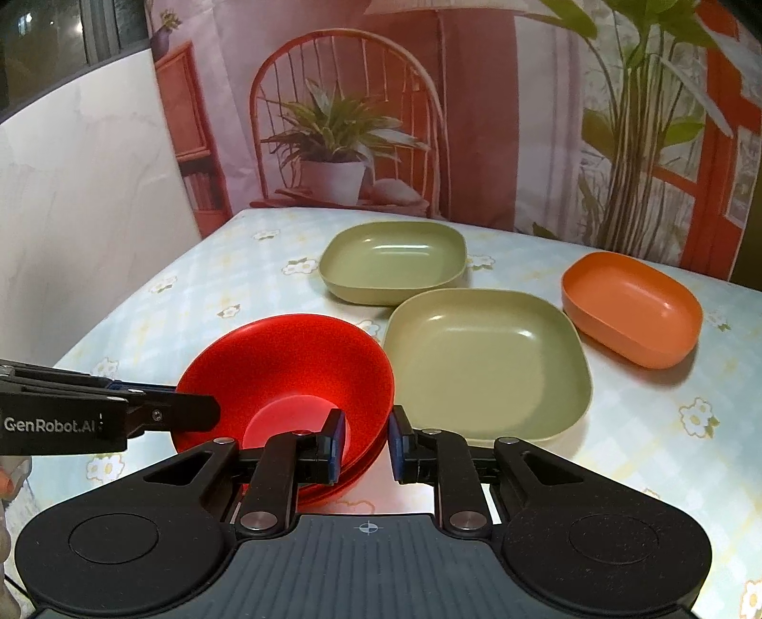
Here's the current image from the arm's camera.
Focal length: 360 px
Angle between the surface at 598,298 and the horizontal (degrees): 7 degrees
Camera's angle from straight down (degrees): 53 degrees
